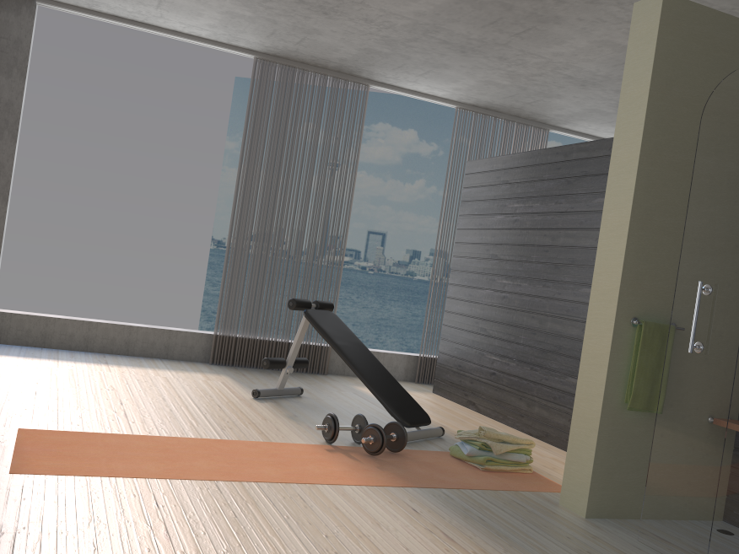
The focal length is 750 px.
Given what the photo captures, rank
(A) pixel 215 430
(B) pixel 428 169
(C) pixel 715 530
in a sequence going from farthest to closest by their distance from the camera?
(B) pixel 428 169 → (A) pixel 215 430 → (C) pixel 715 530

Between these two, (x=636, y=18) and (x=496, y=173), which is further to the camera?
(x=496, y=173)

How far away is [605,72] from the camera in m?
5.73

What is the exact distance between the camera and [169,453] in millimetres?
3573

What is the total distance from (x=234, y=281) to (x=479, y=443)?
3.12m

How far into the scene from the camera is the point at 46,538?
7.83 ft

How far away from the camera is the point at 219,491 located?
10.3 ft

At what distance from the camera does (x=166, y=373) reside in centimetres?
574

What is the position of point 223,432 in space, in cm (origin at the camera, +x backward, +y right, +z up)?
(-417, -81, -87)

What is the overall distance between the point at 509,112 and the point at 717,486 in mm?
5068

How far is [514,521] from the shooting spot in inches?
132

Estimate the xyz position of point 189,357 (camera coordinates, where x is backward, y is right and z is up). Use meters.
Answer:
(-6.54, -1.58, -0.70)

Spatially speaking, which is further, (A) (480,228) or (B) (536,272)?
(A) (480,228)

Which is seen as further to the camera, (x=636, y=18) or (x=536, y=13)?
(x=536, y=13)

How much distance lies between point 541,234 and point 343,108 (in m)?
2.29

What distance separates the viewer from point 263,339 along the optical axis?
6729 mm

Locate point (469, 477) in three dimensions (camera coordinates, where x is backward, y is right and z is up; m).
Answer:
(-3.99, 0.53, -1.07)

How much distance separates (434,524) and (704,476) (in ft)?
3.59

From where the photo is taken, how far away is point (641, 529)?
328 centimetres

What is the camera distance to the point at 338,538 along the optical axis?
2.80 metres

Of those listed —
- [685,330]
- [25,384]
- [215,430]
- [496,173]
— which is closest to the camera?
[685,330]

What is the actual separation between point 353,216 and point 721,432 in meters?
33.8

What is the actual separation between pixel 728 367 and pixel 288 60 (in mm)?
4764
